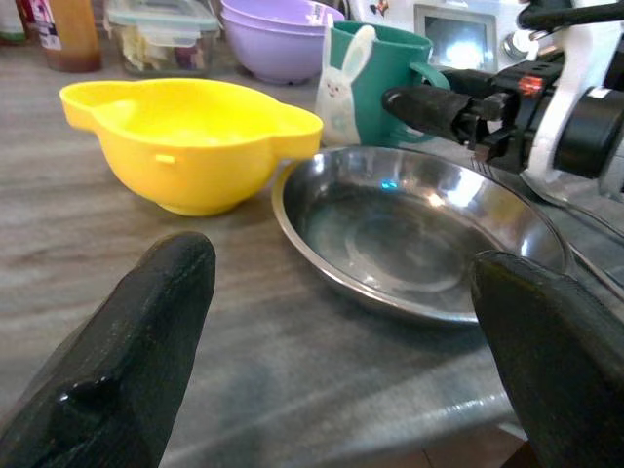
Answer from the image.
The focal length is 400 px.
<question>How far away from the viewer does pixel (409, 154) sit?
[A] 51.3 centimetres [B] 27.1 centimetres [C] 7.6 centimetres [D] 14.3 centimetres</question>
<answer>[B]</answer>
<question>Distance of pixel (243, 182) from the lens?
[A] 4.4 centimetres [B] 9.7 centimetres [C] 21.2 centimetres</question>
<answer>[C]</answer>
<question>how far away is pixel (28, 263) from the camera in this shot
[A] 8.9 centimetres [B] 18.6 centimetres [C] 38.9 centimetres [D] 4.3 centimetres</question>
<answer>[B]</answer>
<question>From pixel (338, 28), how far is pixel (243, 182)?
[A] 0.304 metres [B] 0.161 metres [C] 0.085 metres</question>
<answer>[B]</answer>
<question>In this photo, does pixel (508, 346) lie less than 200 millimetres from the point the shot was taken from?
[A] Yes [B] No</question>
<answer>[A]</answer>
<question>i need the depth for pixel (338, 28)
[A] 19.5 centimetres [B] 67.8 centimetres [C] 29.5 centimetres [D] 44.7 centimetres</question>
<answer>[C]</answer>
